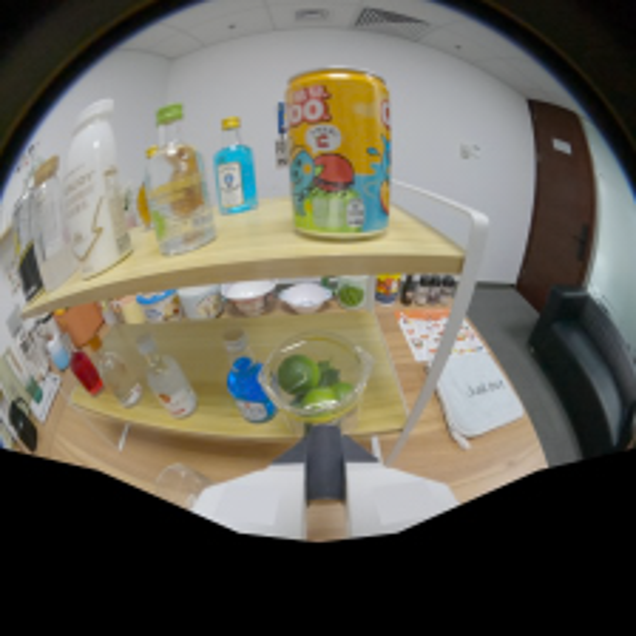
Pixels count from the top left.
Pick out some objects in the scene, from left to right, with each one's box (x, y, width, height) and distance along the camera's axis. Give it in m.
- clear glass bottle: [88, 335, 54, 74]; 0.197 m
- clear glass bottle: [136, 335, 60, 82]; 0.196 m
- clear bottle with green cap: [148, 102, 68, 154]; 0.100 m
- blue glass bottle: [213, 116, 45, 100]; 0.176 m
- white bowl: [221, 281, 54, 34]; 0.564 m
- clear glass bottle: [224, 329, 51, 94]; 0.192 m
- white bowl: [278, 284, 54, 28]; 0.643 m
- yellow beverage can: [287, 68, 105, 170]; 0.085 m

